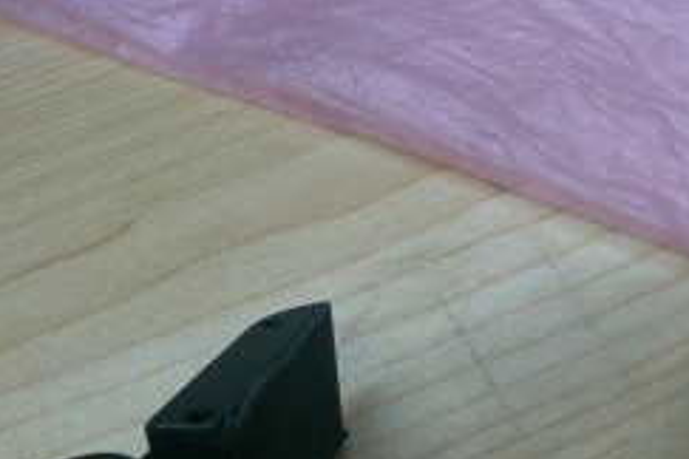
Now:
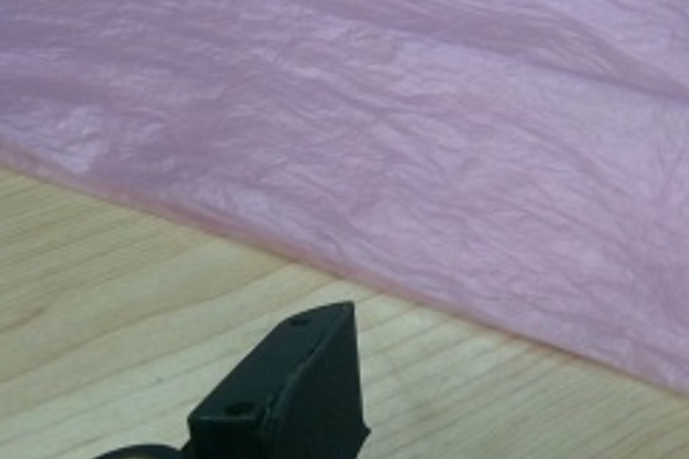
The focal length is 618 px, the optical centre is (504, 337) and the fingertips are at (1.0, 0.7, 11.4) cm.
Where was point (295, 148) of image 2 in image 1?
[437, 17]
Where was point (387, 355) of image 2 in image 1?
[574, 297]
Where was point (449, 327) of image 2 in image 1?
[659, 261]
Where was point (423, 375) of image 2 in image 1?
[627, 326]
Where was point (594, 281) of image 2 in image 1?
out of view
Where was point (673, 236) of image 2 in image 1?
out of view
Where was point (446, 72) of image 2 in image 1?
out of view
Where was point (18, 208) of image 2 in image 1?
[99, 96]
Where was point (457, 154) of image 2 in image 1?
[648, 30]
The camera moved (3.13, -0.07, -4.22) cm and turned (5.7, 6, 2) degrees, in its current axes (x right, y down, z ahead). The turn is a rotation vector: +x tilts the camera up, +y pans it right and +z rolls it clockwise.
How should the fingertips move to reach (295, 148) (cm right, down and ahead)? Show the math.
Same point in image 1: (437, 17)
Lens distortion: small
With the camera's turn undone = (437, 17) rotated by (-5.7, -6, -2) degrees = (365, 90)
Disparity in x = 365 - 295 = 70 px
Pixels from centre = 365 - 504 = -139 px
Depth = (focal length * move right - pixels from centre * move ahead) / disparity = (618 * 3.13 - (-139) * (-4.22)) / 70 = (1934.34 - 586.58) / 70 = 1347.76 / 70 = 19.3 cm
Right of the camera = (x - centre x) * depth / focal length = (295 - 504) * 19.3 / 618 = -6.5 cm
Down from the camera = (y - centre y) * depth / focal length = (148 - 337) * 19.3 / 618 = -5.9 cm
From the fingertips = (right, down, depth) - fingertips = (-6.5, -5.9, 19.3) - (1.0, 0.7, 11.4) = (-7.5, -6.6, 7.9) cm
If I closed now, would that point be between the fingertips? no
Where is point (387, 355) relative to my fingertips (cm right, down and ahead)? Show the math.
Same point in image 1: (574, 297)
Lens distortion: small
With the camera's turn undone = (574, 297) rotated by (-5.7, -6, -2) degrees = (509, 357)
Disparity in x = 509 - 387 = 122 px
Pixels from centre = 509 - 504 = 5 px
Depth = (focal length * move right - pixels from centre * move ahead) / disparity = (618 * 3.13 - 5 * (-4.22)) / 122 = (1934.34 - (-21.1)) / 122 = 1955.44 / 122 = 16.0 cm
Right of the camera = (x - centre x) * depth / focal length = (387 - 504) * 16.0 / 618 = -3.0 cm
Down from the camera = (y - centre y) * depth / focal length = (355 - 337) * 16.0 / 618 = 0.5 cm
From the fingertips = (right, down, depth) - fingertips = (-3.0, 0.5, 16.0) - (1.0, 0.7, 11.4) = (-4.0, -0.2, 4.6) cm
If I closed now, would that point be between the fingertips? no
